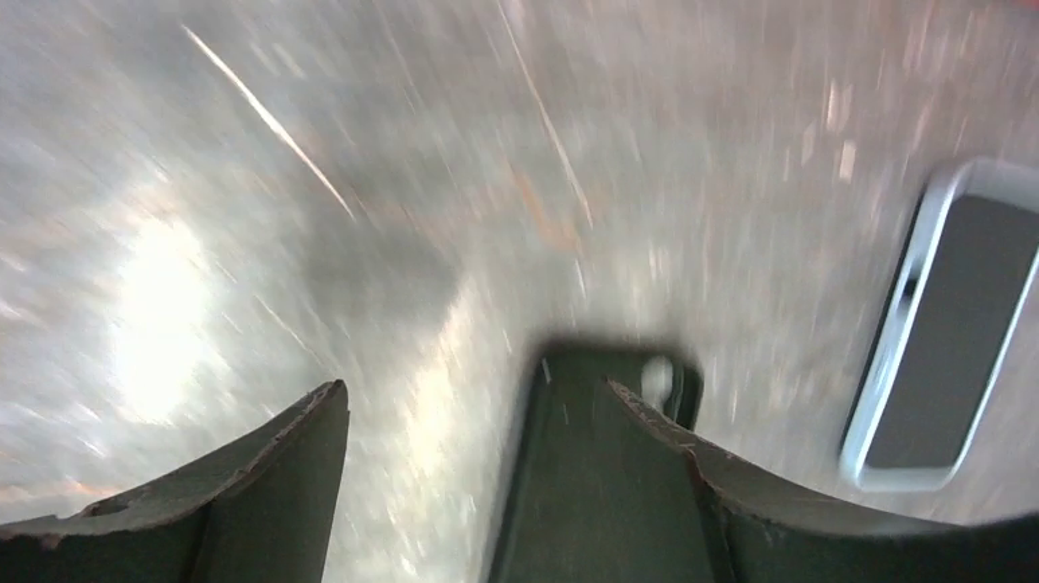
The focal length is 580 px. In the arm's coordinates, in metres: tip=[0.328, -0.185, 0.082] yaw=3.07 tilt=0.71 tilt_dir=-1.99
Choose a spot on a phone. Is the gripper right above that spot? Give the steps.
Phone: at (961, 285)
Going straight down, the gripper lands at: (420, 335)
Offset right in the image ~ 0.251 m
Offset up in the image ~ 0.010 m
Image right, in the arm's axes = (cos(yaw), sin(yaw)) = (cos(3.07), sin(3.07)) = (-0.997, 0.072)
Image up, in the arm's axes = (-sin(yaw), cos(yaw)) = (-0.072, -0.997)
Move = offset right * image right + offset up * image up = 0.251 * (-0.997, 0.072) + 0.010 * (-0.072, -0.997) = (-0.251, 0.008) m
Goal = tip + move = (0.328, -0.185) + (-0.251, 0.008) = (0.077, -0.177) m
Length of the move = sqrt((-0.251)**2 + 0.008**2) = 0.251 m
Lined up (within 0.02 m)? 0.251 >= 0.02, so no
